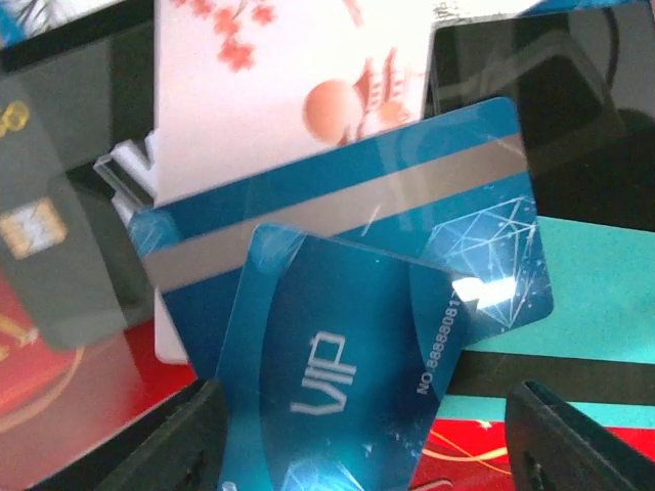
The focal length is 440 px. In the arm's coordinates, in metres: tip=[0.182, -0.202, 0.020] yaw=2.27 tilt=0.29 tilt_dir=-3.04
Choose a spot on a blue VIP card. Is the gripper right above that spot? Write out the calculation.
Blue VIP card: at (352, 316)
Spot straight below the gripper: (360, 381)
Gap right in the image: about -0.002 m
Gap up in the image: about 0.016 m
Image right, in the arm's axes = (cos(yaw), sin(yaw)) = (cos(2.27), sin(2.27)) = (-0.644, 0.765)
Image up, in the arm's axes = (-sin(yaw), cos(yaw)) = (-0.765, -0.644)
Move = gap right * image right + gap up * image up = -0.002 * (-0.644, 0.765) + 0.016 * (-0.765, -0.644) = (-0.011, -0.012) m
New position = tip + move = (0.182, -0.202) + (-0.011, -0.012) = (0.171, -0.214) m
Length of the move = sqrt((-0.011)^2 + (-0.012)^2) = 0.016 m
Lined up (within 0.02 m)? 0.016 < 0.02, so yes
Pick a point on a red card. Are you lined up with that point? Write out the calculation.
Red card: at (464, 460)
Spot straight below the gripper: (360, 381)
Gap right in the image: about 0.028 m
Gap up in the image: about -0.029 m
Image right, in the arm's axes = (cos(yaw), sin(yaw)) = (cos(2.27), sin(2.27)) = (-0.644, 0.765)
Image up, in the arm's axes = (-sin(yaw), cos(yaw)) = (-0.765, -0.644)
Move = gap right * image right + gap up * image up = 0.028 * (-0.644, 0.765) + (-0.029) * (-0.765, -0.644) = (0.004, 0.040) m
New position = tip + move = (0.182, -0.202) + (0.004, 0.040) = (0.186, -0.162) m
Length of the move = sqrt(0.004^2 + 0.040^2) = 0.040 m
Lined up (within 0.02 m)? 0.040 >= 0.02, so no
